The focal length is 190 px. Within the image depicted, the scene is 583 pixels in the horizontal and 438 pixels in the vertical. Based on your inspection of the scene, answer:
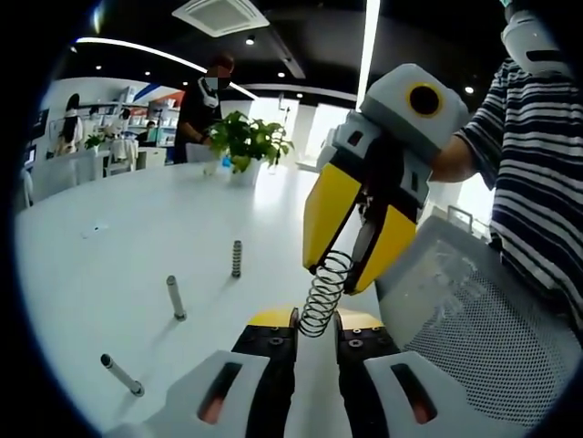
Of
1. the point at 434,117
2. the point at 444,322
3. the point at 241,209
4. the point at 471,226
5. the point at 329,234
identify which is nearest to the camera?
the point at 329,234

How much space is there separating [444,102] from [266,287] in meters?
0.30

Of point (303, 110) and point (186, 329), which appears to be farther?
point (303, 110)

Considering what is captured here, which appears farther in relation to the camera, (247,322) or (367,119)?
(247,322)

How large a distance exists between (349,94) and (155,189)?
416.8 cm

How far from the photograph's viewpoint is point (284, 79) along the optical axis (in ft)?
11.66

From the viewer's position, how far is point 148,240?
0.27m

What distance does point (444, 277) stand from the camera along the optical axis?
0.775 ft

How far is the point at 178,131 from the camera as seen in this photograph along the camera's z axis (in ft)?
3.38

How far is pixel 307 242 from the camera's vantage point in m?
0.08

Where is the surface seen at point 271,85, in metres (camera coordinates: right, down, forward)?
(-0.885, -3.307, 3.668)

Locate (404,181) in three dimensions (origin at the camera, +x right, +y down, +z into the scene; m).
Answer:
(0.061, -0.028, 0.111)

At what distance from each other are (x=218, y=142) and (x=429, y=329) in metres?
0.91

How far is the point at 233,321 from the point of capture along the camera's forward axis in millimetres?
193

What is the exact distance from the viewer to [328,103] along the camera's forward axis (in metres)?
4.04

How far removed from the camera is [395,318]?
0.859 ft

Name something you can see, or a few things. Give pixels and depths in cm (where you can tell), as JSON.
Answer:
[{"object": "potted plant", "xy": [241, 141], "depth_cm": 70.7}, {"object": "small steel spring", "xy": [320, 296]}]

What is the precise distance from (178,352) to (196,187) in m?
0.65
